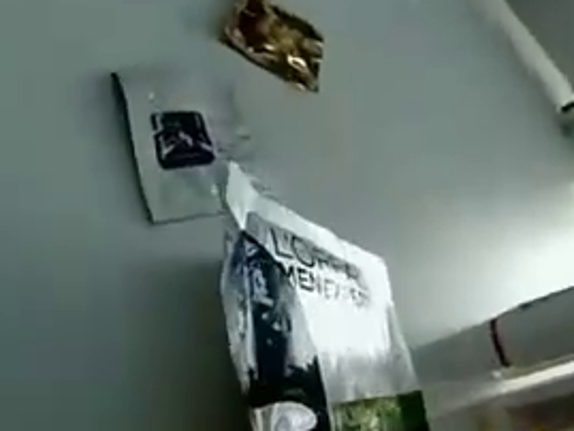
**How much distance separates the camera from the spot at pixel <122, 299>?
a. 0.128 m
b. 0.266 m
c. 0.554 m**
a. 0.128 m

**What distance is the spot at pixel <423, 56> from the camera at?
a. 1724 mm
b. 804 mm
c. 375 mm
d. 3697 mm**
c. 375 mm

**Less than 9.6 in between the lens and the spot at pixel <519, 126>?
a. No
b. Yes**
a. No

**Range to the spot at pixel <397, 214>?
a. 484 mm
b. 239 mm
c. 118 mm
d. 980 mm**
b. 239 mm

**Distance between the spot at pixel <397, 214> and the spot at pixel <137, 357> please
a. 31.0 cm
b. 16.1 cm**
b. 16.1 cm

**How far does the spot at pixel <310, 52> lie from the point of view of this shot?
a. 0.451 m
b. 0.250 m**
b. 0.250 m

